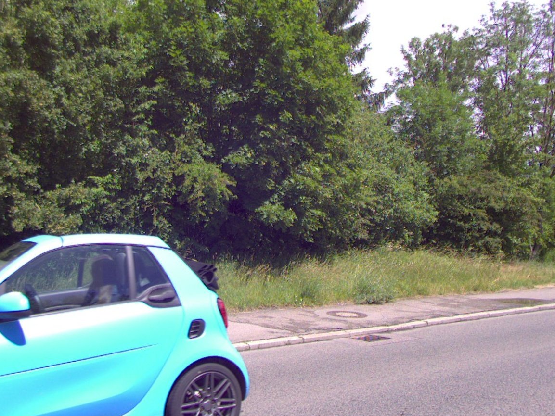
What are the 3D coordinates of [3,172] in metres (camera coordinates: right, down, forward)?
(-5.63, -0.71, 9.13)

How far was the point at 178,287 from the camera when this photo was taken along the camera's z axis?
389 cm

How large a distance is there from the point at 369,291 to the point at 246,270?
7714 mm

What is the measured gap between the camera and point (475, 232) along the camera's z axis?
2157 cm

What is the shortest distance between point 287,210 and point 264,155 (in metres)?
1.55

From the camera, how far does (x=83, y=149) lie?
10.8 meters

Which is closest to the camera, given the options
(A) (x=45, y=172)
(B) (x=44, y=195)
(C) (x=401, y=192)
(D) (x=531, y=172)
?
(B) (x=44, y=195)

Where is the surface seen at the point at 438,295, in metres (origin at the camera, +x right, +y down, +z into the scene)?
(4.01, 2.13, 12.54)

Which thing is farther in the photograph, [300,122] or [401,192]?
[401,192]

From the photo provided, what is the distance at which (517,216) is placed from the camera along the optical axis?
23696 millimetres

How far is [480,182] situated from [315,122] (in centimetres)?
1061

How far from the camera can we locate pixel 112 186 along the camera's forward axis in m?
12.8

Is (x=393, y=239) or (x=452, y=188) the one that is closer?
(x=393, y=239)

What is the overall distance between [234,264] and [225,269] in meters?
0.13

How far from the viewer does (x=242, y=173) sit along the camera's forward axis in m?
12.8

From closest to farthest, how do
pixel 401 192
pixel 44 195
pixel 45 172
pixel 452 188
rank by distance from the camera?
pixel 44 195 → pixel 45 172 → pixel 401 192 → pixel 452 188

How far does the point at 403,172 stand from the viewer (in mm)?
19567

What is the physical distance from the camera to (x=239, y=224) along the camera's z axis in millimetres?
13865

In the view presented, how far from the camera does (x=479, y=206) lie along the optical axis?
66.2 feet

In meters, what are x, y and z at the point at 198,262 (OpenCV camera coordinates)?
(-0.65, 0.43, 3.79)

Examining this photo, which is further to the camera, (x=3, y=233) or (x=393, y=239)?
(x=393, y=239)

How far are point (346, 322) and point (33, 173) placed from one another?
8.21 metres

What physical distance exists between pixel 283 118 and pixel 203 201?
286 centimetres
